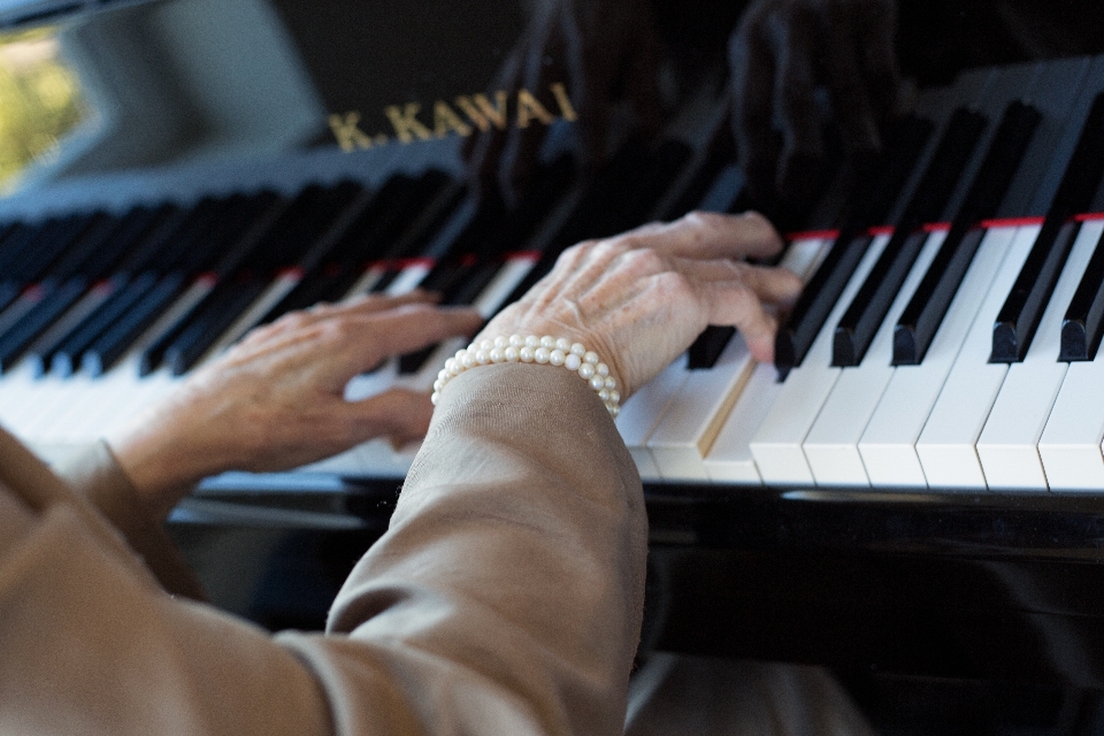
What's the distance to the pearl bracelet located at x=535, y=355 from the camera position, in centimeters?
Depth: 68.0 centimeters.
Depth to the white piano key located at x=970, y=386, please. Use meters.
Looks like 0.671 meters.
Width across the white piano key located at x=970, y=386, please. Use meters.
I'd say 0.020 meters.
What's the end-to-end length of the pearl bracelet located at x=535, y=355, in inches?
About 2.5 inches, I think.
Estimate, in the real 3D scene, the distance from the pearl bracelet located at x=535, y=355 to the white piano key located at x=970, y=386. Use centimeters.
The distance is about 17.2 centimeters.
